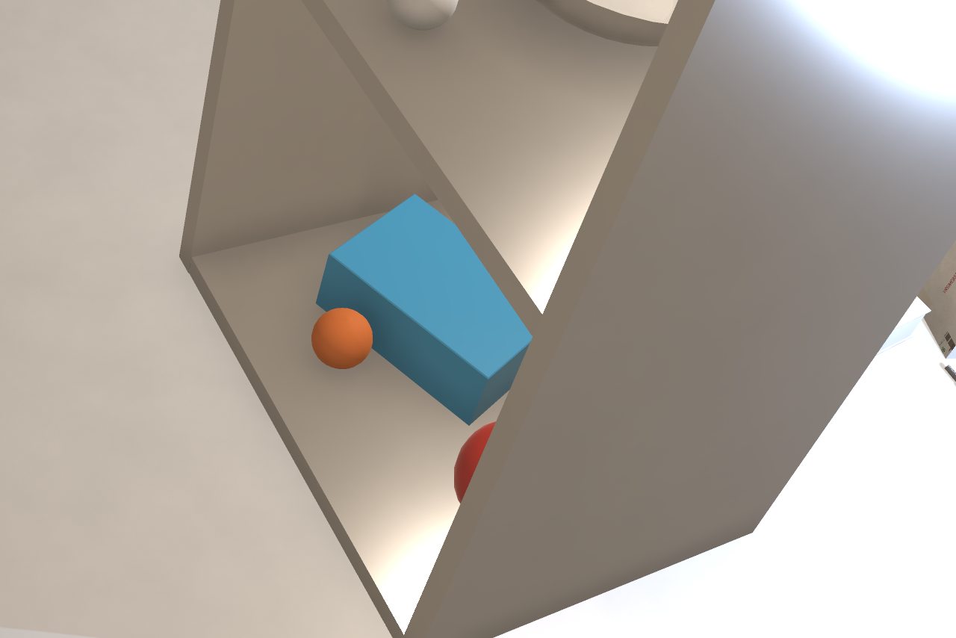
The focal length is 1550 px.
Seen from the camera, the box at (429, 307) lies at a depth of 107.8 centimeters.
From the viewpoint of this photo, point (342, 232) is 118.0 centimeters away.
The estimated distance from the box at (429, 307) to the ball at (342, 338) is 6.5 centimeters.
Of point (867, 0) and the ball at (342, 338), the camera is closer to point (867, 0).
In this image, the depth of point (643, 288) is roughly 73.6 centimeters.
